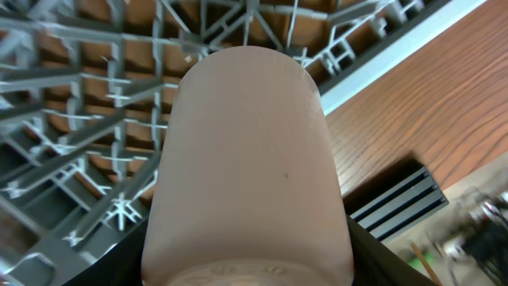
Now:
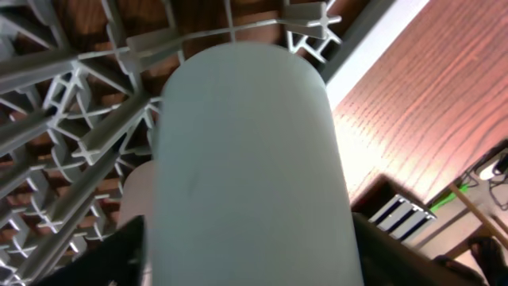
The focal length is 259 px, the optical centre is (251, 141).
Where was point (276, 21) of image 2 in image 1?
out of view
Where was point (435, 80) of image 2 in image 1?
[475, 75]
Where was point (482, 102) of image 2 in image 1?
[505, 107]
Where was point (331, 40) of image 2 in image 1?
[413, 6]
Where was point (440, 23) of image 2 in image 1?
[491, 26]
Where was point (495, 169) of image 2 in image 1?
[459, 246]
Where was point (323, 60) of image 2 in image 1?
[403, 20]
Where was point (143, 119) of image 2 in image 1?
[242, 23]
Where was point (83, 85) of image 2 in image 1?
out of view
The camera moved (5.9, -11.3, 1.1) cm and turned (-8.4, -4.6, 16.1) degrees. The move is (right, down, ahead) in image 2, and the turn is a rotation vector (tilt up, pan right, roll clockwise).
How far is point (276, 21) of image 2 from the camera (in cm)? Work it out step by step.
In image 1: out of view, so can't triangulate
Depth ≈ 16.8 cm
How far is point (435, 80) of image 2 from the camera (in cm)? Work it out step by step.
In image 1: (475, 75)
Lens distortion: small
Corrected for the turn = (475, 75) rotated by (8.4, 4.6, -16.1) degrees = (495, -48)
Disparity in y = -48 − 80 = -128 px
Pixels from centre = -48 − 141 = -189 px
Depth = (focal length × move down − pixels from centre × move ahead) ÷ disparity = (259 × (-11.3) − (-189) × 1.1) ÷ (-128) = (-2926.7 − (-207.9)) ÷ (-128) = -2718.8 ÷ (-128) = 21.2 cm
